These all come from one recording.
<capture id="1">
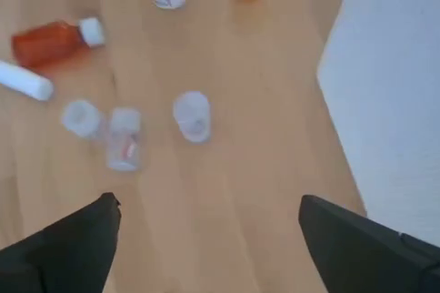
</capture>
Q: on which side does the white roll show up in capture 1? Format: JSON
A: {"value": "left"}
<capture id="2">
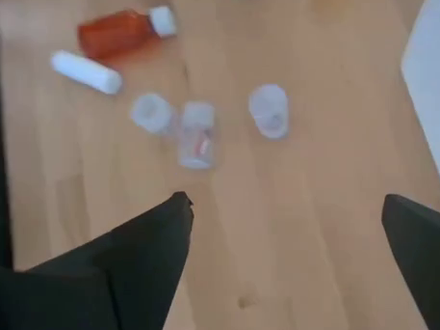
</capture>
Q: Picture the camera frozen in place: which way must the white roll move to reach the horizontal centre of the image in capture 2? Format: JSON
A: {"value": "right"}
